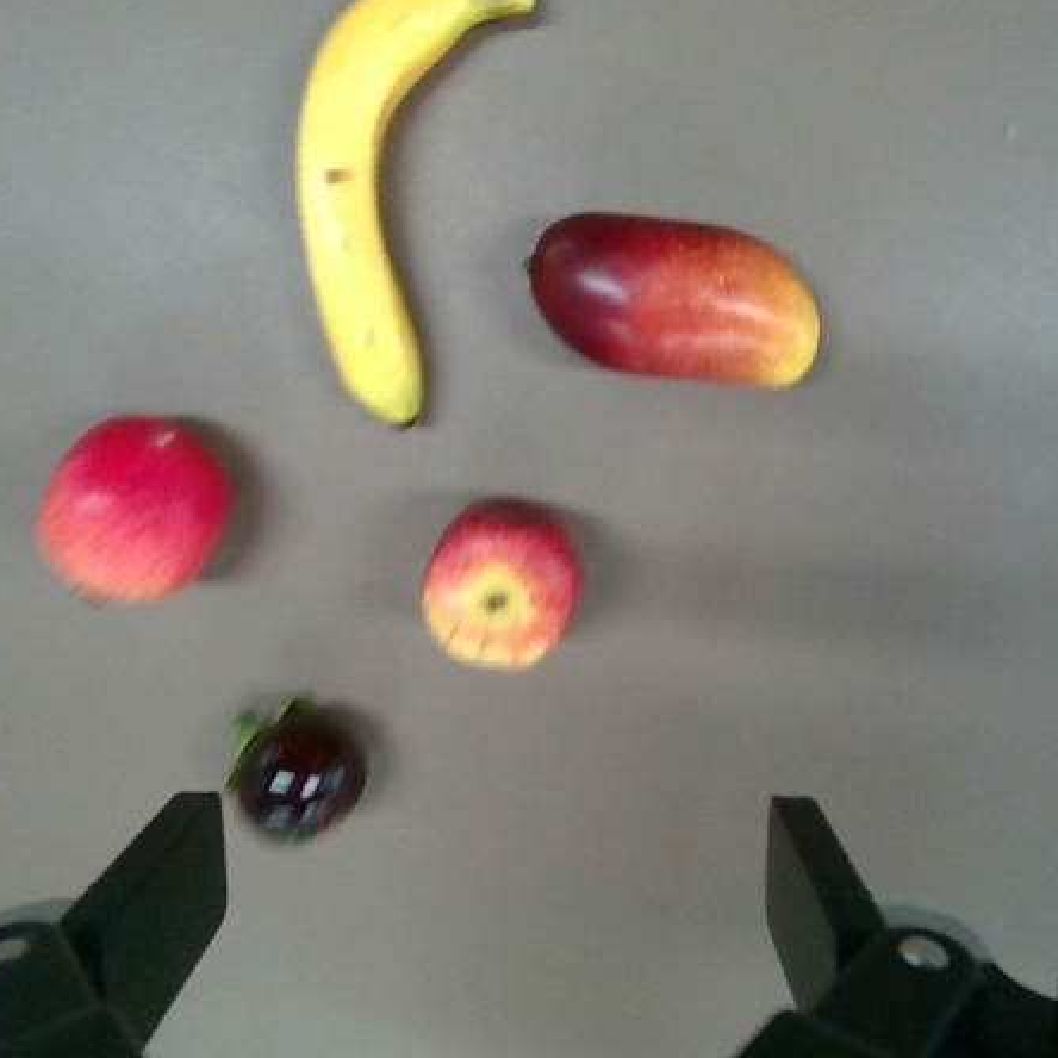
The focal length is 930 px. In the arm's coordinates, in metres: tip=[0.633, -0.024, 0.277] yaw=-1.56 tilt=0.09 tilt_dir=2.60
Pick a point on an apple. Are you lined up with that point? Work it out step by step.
Apple: pixel (506, 570)
Where the gripper would land: (553, 560)
Gap right in the picture ≈ -0.019 m
Gap up in the picture ≈ -0.003 m
Picture right, in the arm's axes = (cos(yaw), sin(yaw)) = (cos(-1.56), sin(-1.56)) = (0.011, -1.000)
Picture up, in the arm's axes = (-sin(yaw), cos(yaw)) = (1.000, 0.011)
Move = gap right × picture right + gap up × picture up = -0.019 × (0.011, -1.000) + (-0.003) × (1.000, 0.011) = (-0.003, 0.019) m
Target = tip + move = (0.633, -0.024) + (-0.003, 0.019) = (0.630, -0.005) m
Length of the move = √((-0.003)² + 0.019²) = 0.019 m
Lined up (within 0.02 m)? 0.019 < 0.02, so yes
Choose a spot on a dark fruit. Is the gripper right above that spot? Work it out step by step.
Dark fruit: pixel (299, 773)
Where the gripper would land: (553, 560)
Gap right in the picture ≈ -0.119 m
Gap up in the picture ≈ -0.102 m
Picture right, in the arm's axes = (cos(yaw), sin(yaw)) = (cos(-1.56), sin(-1.56)) = (0.011, -1.000)
Picture up, in the arm's axes = (-sin(yaw), cos(yaw)) = (1.000, 0.011)
Move = gap right × picture right + gap up × picture up = -0.119 × (0.011, -1.000) + (-0.102) × (1.000, 0.011) = (-0.103, 0.118) m
Target = tip + move = (0.633, -0.024) + (-0.103, 0.118) = (0.530, 0.094) m
Length of the move = √((-0.103)² + 0.118²) = 0.157 m
Lined up (within 0.02 m)? 0.157 ≥ 0.02, so no
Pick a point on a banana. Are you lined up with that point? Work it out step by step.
Banana: pixel (406, 22)
Where the gripper would land: (553, 560)
Gap right in the picture ≈ -0.056 m
Gap up in the picture ≈ 0.216 m
Picture right, in the arm's axes = (cos(yaw), sin(yaw)) = (cos(-1.56), sin(-1.56)) = (0.011, -1.000)
Picture up, in the arm's axes = (-sin(yaw), cos(yaw)) = (1.000, 0.011)
Move = gap right × picture right + gap up × picture up = -0.056 × (0.011, -1.000) + 0.216 × (1.000, 0.011) = (0.215, 0.058) m
Target = tip + move = (0.633, -0.024) + (0.215, 0.058) = (0.848, 0.034) m
Length of the move = √(0.215² + 0.058²) = 0.223 m
Lined up (within 0.02 m)? 0.223 ≥ 0.02, so no
